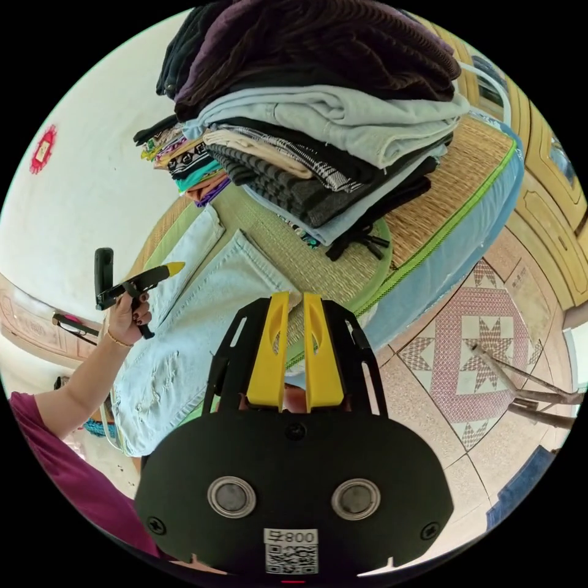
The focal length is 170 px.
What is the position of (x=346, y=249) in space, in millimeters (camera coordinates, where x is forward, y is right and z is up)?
(223, 67, 67)

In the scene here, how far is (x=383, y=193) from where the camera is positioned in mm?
168

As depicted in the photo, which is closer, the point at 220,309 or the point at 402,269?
the point at 402,269

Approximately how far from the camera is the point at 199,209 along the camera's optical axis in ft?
1.698

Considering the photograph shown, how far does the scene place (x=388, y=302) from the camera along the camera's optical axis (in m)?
0.198

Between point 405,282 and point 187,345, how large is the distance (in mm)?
404

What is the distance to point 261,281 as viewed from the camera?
267 mm

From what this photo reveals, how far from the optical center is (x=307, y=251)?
25.3 cm

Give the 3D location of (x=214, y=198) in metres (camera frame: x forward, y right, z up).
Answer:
(0.498, -0.286, 0.349)

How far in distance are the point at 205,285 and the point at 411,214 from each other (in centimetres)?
39.8

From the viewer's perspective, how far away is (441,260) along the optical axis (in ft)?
0.616

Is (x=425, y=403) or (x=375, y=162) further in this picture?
(x=425, y=403)

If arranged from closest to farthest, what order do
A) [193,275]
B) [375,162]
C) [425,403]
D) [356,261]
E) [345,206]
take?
1. [375,162]
2. [345,206]
3. [356,261]
4. [193,275]
5. [425,403]

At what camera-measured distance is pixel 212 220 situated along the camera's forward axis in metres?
0.434

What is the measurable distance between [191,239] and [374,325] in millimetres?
543

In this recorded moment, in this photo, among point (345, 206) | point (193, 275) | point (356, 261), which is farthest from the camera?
point (193, 275)

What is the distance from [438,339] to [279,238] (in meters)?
0.749

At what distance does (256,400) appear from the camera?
0.058 metres

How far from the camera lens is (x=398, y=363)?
2.058ft

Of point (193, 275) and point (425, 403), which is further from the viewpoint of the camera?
point (425, 403)

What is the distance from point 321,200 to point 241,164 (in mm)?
184

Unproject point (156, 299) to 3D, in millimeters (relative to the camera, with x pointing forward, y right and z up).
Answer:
(461, -468, 0)

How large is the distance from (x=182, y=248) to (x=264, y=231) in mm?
348
